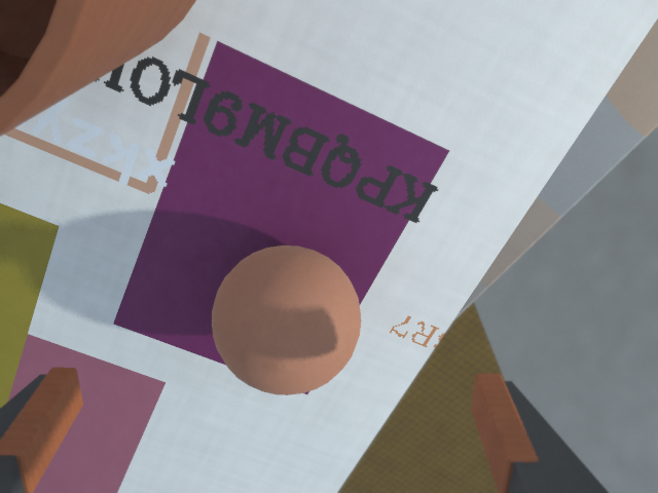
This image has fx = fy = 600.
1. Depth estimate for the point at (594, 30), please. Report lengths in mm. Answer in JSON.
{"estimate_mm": 158}
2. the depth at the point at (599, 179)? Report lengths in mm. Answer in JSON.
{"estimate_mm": 178}
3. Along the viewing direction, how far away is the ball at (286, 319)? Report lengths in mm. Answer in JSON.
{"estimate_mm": 152}
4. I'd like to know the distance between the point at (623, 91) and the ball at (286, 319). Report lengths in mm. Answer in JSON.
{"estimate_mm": 111}
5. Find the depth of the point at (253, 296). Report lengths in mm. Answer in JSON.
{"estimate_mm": 155}
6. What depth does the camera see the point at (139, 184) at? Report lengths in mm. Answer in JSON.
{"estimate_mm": 178}
